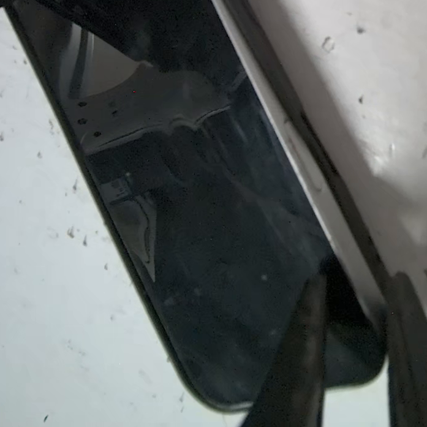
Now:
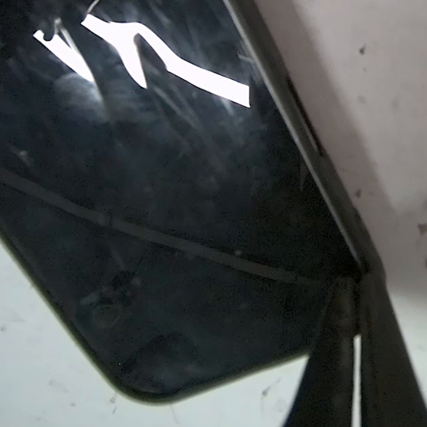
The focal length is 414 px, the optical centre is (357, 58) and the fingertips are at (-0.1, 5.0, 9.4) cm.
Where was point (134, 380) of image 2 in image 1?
[200, 385]
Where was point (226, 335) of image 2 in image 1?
[260, 358]
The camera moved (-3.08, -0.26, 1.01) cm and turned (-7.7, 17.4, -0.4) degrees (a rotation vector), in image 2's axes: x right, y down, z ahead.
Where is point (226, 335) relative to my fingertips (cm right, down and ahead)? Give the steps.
Match in image 1: (260, 358)
Lens distortion: small
With the camera's turn undone = (260, 358) rotated by (7.7, -17.4, 0.4) degrees = (126, 309)
Disparity in x = 126 - 226 = -100 px
Pixels from centre = 126 - 357 = -231 px
Depth = (focal length * move right - pixels from centre * move ahead) / disparity = (414 * (-3.08) - (-231) * 1.01) / (-100) = (-1275.12 - (-233.31)) / (-100) = -1041.81 / (-100) = 10.4 cm
Right of the camera: about -3.3 cm
Down from the camera: about 6.5 cm
Offset = (right, down, depth) - fingertips = (-3.3, 6.5, 10.4) - (-0.1, 5.0, 9.4) = (-3.2, 1.5, 1.0) cm
Would the fingertips close on that exact spot? no
